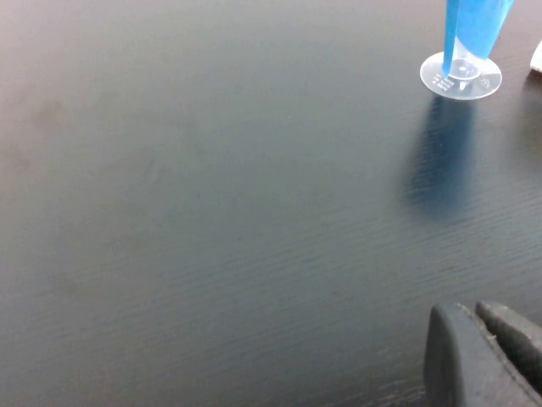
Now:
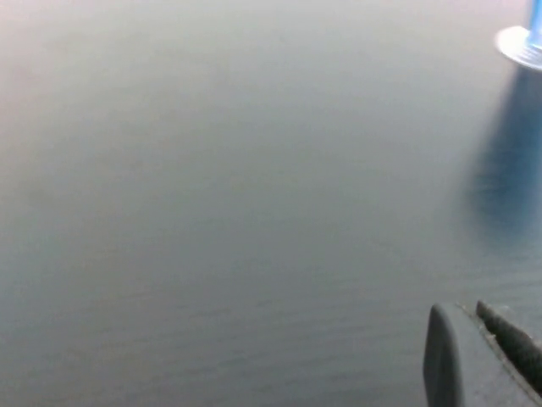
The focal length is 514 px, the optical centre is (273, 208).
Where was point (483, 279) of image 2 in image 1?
[409, 318]
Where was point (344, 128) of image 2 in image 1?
[296, 183]
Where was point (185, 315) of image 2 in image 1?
[203, 383]
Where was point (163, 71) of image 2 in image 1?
[133, 137]
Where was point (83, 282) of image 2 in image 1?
[121, 367]
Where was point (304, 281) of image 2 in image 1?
[284, 340]
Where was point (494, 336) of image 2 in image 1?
on the gripper
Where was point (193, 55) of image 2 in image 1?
[155, 113]
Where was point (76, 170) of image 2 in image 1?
[87, 260]
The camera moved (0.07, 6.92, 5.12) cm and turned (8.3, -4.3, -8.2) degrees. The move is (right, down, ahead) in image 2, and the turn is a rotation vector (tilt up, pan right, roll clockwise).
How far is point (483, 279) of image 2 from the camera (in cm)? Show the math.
In image 1: (409, 318)
Lens distortion: small
Corrected for the turn = (409, 318) rotated by (-8.3, 4.3, 8.2) degrees = (435, 425)
Shift in y = 425 − 279 = 146 px
Pixels from centre = 425 − 208 = 217 px
Depth = (focal length × move down − pixels from centre × move ahead) / shift = (514 × 6.92 − 217 × 5.12) / 146 = (3556.88 − 1111.04) / 146 = 2445.84 / 146 = 16.8 cm
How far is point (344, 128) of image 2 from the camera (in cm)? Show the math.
In image 1: (296, 183)
Lens distortion: small
Corrected for the turn = (296, 183) rotated by (-8.3, 4.3, 8.2) degrees = (333, 264)
Shift in y = 264 − 128 = 136 px
Pixels from centre = 264 − 208 = 56 px
Depth = (focal length × move down − pixels from centre × move ahead) / shift = (514 × 6.92 − 56 × 5.12) / 136 = (3556.88 − 286.72) / 136 = 3270.16 / 136 = 24.0 cm
